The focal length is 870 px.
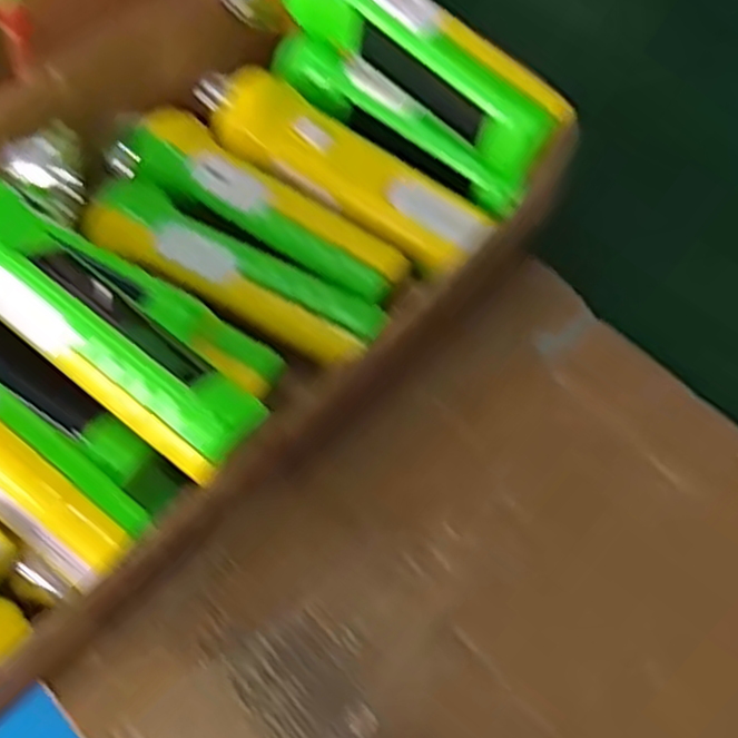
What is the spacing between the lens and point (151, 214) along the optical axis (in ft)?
1.492

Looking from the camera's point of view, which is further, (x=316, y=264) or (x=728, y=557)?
(x=316, y=264)

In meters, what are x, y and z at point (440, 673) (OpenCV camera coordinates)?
(0.031, 0.138, 0.384)

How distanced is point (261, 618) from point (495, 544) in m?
0.117

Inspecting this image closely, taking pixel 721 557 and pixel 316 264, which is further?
pixel 316 264

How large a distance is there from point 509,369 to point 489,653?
0.150 meters

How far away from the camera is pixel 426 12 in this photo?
0.469 metres

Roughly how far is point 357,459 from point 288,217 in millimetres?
131

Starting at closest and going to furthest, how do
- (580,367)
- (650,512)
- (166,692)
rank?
(166,692) → (650,512) → (580,367)

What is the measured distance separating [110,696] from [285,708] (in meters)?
0.080

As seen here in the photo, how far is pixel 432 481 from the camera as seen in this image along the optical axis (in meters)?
0.430

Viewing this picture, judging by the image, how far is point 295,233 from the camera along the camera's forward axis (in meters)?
0.458

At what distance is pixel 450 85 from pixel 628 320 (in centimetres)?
69.5

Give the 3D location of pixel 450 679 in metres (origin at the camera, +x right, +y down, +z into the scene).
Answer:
(0.036, 0.140, 0.383)

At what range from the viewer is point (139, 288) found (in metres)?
0.388

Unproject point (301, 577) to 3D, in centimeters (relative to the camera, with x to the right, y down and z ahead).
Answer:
(-3.3, 9.9, 40.2)

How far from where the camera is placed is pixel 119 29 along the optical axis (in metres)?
0.491

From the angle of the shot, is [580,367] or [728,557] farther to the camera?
[580,367]

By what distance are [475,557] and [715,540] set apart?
4.29 inches

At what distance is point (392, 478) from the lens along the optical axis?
42.7 cm

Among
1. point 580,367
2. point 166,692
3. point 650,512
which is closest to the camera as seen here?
point 166,692

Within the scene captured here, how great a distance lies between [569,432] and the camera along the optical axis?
17.74 inches

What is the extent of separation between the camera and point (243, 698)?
1.215 ft
